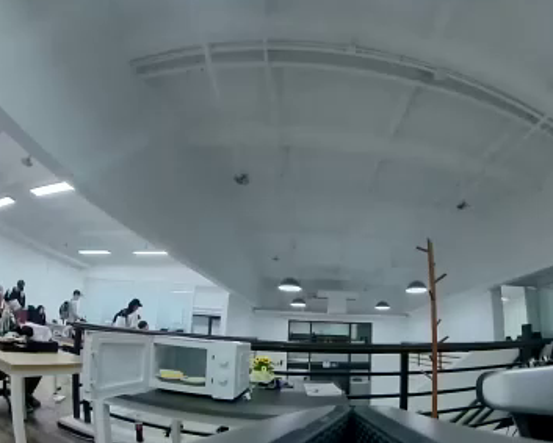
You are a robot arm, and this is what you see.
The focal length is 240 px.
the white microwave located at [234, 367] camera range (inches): 35.5
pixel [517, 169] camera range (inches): 99.0
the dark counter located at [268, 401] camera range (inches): 34.4
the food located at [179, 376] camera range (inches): 38.5
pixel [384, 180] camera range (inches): 141.5
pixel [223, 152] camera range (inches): 145.5
